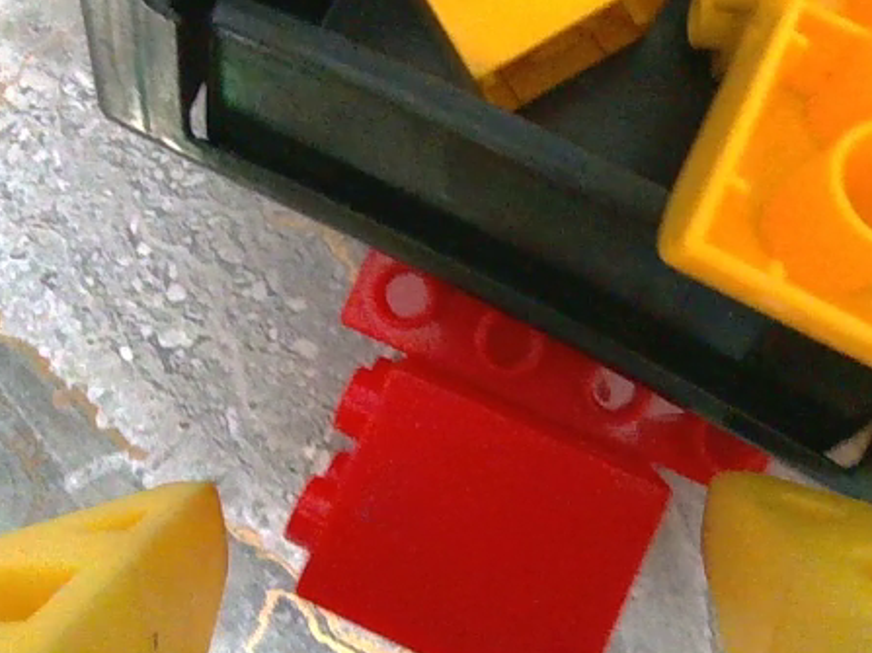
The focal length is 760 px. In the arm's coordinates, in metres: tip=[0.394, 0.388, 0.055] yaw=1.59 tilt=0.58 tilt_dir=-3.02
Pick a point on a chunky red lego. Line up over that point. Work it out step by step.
Chunky red lego: at (478, 537)
Spot straight below the gripper: (466, 512)
Error right in the image ≈ 0.001 m
Error up in the image ≈ -0.003 m
Image right, in the arm's axes = (cos(yaw), sin(yaw)) = (cos(1.59), sin(1.59)) = (-0.019, 1.000)
Image up, in the arm's axes = (-sin(yaw), cos(yaw)) = (-1.000, -0.019)
Move = error right × image right + error up × image up = 0.001 × (-0.019, 1.000) + (-0.003) × (-1.000, -0.019) = (0.003, 0.001) m
Goal = tip + move = (0.394, 0.388) + (0.003, 0.001) = (0.397, 0.389) m
Distance to move = √(0.003² + 0.001²) = 0.003 m
Lined up before the move (within 0.02 m)? 0.003 < 0.02, so yes
